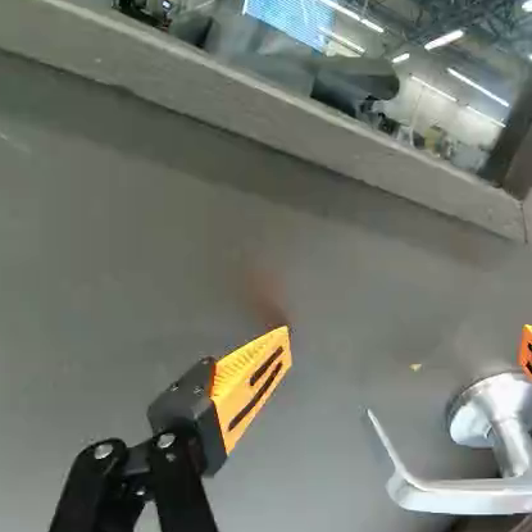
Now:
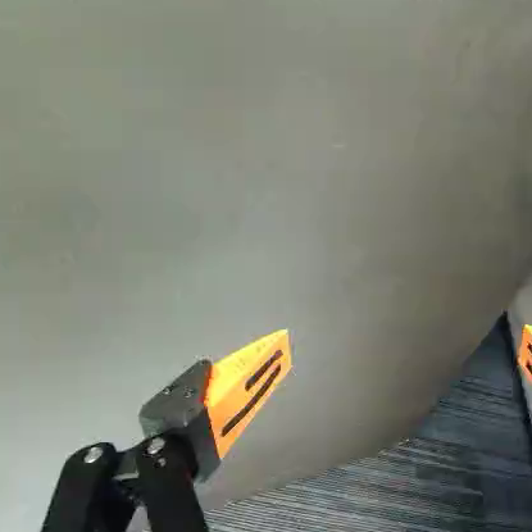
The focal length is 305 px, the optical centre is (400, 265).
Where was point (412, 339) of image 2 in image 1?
hidden
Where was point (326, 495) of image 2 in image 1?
out of view
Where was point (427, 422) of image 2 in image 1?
hidden
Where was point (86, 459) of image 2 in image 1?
on the gripper
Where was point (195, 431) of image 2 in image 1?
on the gripper
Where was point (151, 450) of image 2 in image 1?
on the gripper
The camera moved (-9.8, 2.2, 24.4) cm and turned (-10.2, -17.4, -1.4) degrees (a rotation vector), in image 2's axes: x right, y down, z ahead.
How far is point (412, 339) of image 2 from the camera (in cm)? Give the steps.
In image 1: hidden, so can't triangulate
Depth by eye ~ 46.9 cm
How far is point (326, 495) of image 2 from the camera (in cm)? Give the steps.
In image 1: out of view, so can't triangulate
Depth by eye ~ 75.1 cm
